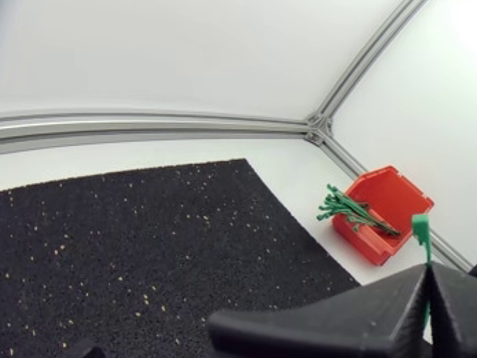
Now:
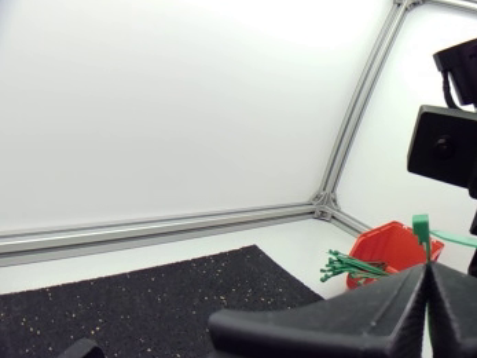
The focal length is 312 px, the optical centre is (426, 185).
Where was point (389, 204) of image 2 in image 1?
[387, 148]
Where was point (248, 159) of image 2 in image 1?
[258, 63]
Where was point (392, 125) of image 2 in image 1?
[412, 68]
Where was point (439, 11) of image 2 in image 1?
out of view
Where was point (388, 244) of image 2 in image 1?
[380, 188]
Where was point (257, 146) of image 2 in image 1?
[272, 53]
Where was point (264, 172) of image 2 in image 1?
[270, 82]
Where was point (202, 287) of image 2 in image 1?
[185, 201]
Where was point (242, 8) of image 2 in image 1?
out of view
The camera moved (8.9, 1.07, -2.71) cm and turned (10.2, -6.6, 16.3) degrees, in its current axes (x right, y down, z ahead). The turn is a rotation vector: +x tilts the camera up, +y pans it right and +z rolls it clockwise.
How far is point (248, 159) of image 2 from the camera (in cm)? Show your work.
Match in image 1: (258, 63)
Lens distortion: too large to triangulate
Depth ≈ 64.2 cm
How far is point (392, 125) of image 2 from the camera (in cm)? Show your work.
Match in image 1: (412, 68)
Lens distortion: too large to triangulate
Depth ≈ 90.5 cm
